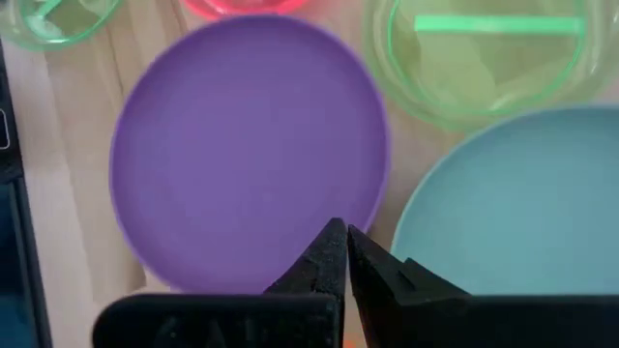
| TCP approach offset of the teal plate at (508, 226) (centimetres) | 6.7 |
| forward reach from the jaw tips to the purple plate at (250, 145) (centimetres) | 12.5 |
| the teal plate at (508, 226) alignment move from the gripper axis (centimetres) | right: 10.6 / down: 3.7 |
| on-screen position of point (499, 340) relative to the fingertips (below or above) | below |
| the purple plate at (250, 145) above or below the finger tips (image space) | above |
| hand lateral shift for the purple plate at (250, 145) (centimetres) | left: 5.4 |
